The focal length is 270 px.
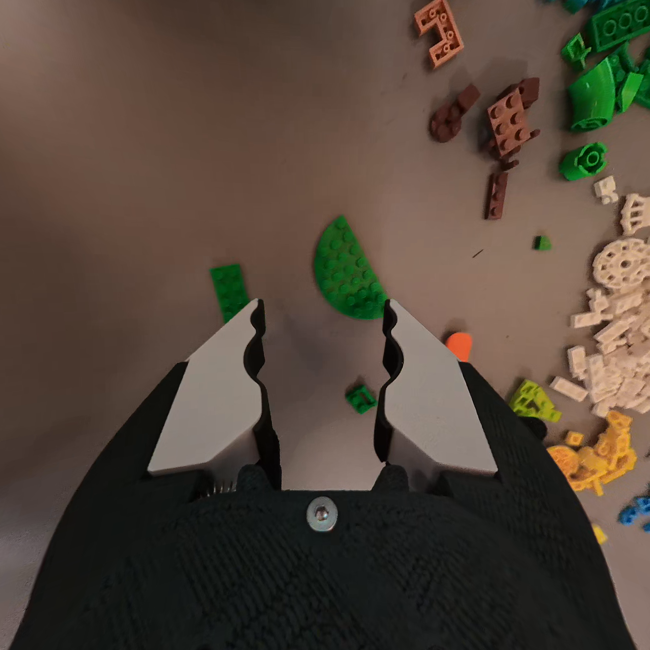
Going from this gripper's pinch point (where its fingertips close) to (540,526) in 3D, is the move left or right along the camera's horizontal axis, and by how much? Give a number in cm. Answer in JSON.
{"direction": "right", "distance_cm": 4.1}

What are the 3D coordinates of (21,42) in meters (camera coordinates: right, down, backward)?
(-0.143, -0.134, -0.129)

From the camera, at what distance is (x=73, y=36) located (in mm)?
130

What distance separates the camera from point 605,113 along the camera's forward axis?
136mm

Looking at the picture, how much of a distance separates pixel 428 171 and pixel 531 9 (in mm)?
88

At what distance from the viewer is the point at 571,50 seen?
0.14 meters

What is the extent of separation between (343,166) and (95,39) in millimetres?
131

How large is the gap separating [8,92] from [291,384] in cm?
20.6

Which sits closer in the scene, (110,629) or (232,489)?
(110,629)

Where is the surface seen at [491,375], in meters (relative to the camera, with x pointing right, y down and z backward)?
(0.111, 0.034, -0.182)

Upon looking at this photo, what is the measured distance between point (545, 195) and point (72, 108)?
25.6 cm

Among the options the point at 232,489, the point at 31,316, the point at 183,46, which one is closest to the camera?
the point at 232,489

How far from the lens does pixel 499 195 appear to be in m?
0.15

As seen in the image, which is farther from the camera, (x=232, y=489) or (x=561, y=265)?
(x=561, y=265)

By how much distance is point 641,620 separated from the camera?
0.24 meters

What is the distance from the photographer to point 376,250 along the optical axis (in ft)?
0.52

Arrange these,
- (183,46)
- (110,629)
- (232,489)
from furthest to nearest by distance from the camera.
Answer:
(183,46) > (232,489) > (110,629)

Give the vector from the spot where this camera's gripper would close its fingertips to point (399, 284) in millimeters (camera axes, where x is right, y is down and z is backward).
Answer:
(45, -11, -12)

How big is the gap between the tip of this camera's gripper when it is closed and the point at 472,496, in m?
0.11

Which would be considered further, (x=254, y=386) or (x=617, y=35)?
(x=617, y=35)

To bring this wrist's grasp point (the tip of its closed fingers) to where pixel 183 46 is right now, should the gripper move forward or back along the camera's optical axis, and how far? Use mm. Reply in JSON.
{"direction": "back", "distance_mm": 20}

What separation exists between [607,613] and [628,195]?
0.692ft

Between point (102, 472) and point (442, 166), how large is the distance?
0.622 ft

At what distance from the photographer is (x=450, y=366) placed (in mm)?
89

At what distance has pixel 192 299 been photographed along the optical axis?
0.16 meters

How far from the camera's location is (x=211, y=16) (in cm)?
13.1

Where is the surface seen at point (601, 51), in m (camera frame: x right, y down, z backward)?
(0.145, -0.143, -0.143)
